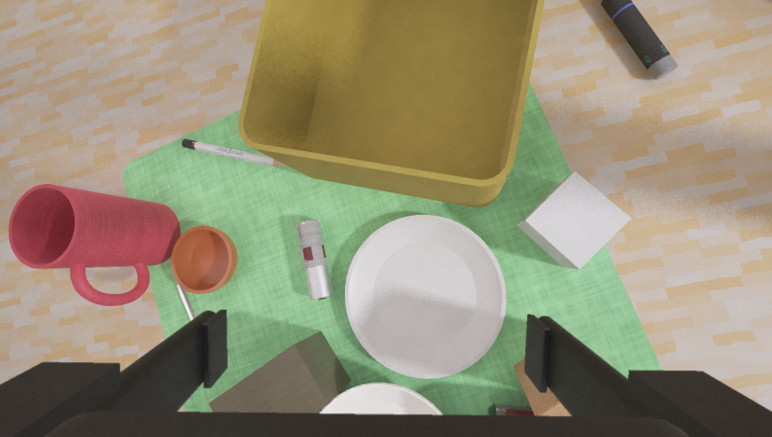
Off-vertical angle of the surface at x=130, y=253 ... 0 degrees
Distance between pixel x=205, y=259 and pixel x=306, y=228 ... 11.8 cm
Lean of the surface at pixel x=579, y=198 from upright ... 90 degrees
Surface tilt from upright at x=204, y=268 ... 90 degrees
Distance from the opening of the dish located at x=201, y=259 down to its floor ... 1.8 cm
